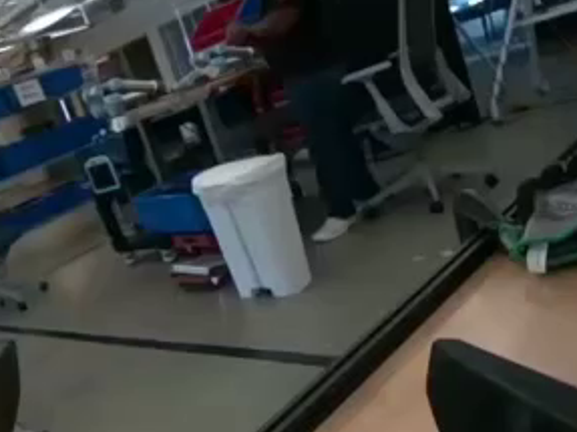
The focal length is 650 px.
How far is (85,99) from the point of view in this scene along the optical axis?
4257mm

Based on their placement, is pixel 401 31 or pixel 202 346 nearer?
pixel 202 346

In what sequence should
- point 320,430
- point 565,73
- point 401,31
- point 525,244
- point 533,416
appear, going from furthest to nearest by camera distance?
point 565,73
point 401,31
point 525,244
point 320,430
point 533,416

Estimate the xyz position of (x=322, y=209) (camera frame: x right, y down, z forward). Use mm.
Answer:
(183, -32, 3965)

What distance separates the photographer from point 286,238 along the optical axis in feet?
10.02

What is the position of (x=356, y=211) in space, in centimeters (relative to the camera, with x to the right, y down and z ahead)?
(35.5, -1.8, 369.8)

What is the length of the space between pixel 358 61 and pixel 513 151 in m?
0.98

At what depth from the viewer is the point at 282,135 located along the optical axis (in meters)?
4.05

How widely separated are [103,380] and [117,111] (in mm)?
1951

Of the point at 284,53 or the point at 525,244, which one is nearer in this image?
the point at 525,244

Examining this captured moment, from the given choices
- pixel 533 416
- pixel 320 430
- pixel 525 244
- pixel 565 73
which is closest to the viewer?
pixel 533 416

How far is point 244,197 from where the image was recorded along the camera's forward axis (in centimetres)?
294.6

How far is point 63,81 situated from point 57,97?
0.13 m

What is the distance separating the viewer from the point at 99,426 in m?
2.35

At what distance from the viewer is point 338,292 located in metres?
2.92

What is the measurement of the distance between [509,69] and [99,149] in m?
2.81

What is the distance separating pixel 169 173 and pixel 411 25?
5.209 ft

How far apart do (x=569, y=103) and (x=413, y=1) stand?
1478 mm

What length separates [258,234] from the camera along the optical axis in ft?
9.85

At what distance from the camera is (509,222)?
0.67 m

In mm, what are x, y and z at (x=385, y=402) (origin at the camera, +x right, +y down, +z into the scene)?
(67, 134, 477)

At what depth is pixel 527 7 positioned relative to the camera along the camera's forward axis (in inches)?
183.51

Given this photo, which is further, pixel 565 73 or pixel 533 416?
pixel 565 73
